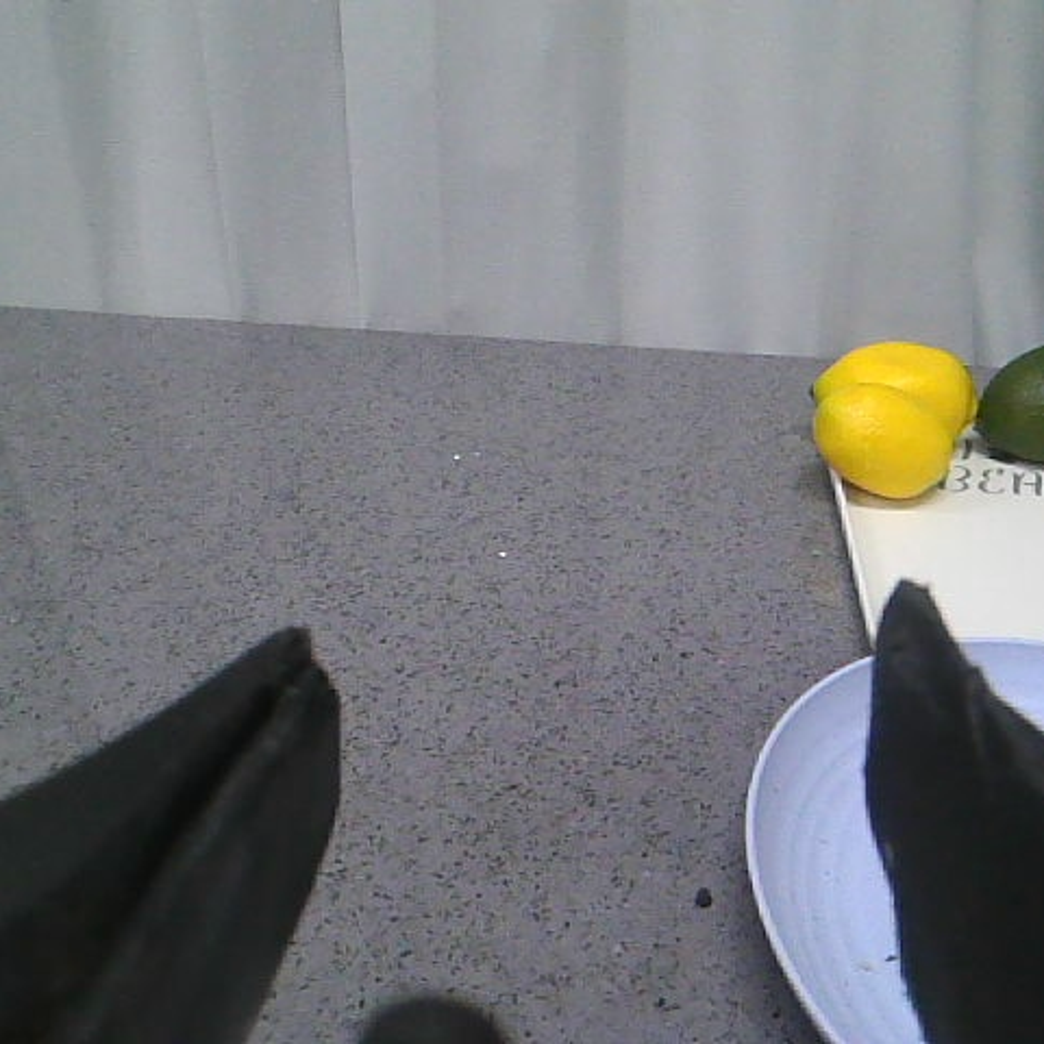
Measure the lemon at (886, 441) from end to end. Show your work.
Real size: about 7.4 cm
Endpoints: (816, 406), (944, 471)
Size in the image = sqrt((944 - 816)^2 + (471 - 406)^2) = 144 px
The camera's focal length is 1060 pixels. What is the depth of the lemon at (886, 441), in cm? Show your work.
Depth = focal length * real size / size in the image = 1060 * 7.4 / 144 = 54.5 cm
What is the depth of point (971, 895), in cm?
9.0
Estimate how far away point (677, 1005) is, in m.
0.313
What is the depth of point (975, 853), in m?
0.090
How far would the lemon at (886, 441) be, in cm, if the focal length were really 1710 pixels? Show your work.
Depth = focal length * real size / size in the image = 1710 * 7.4 / 144 = 87.9 cm
